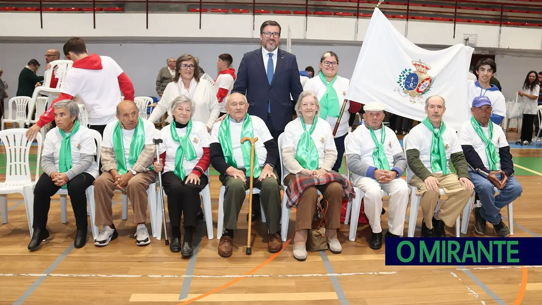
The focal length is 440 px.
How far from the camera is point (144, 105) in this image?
777 centimetres

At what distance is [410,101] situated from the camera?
4172 millimetres

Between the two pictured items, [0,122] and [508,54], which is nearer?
[0,122]

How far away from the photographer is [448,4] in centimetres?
1341

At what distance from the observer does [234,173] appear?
344 cm

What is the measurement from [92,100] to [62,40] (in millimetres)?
8900

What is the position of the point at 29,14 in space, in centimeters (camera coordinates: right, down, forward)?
(-576, -329, 1040)

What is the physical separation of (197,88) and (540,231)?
11.1ft

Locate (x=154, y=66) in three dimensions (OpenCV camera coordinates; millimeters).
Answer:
(-3258, -2399, 12125)

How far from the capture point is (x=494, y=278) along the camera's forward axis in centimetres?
296

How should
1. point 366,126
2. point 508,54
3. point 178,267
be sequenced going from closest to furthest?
point 178,267, point 366,126, point 508,54

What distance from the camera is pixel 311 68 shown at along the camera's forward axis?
9641 millimetres

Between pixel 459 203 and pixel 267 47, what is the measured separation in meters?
2.05

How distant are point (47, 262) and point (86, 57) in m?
1.83

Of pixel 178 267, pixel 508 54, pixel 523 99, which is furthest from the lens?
pixel 508 54

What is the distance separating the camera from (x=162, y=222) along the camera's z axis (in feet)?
12.2

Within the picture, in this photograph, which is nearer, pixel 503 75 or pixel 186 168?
pixel 186 168

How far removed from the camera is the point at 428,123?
372 cm

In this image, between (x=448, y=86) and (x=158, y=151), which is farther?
(x=448, y=86)

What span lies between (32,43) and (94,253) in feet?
34.6

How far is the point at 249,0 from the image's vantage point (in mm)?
12312

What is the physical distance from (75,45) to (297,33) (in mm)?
7838

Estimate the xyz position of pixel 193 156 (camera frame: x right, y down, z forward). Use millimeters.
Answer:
(-638, 29, 3580)
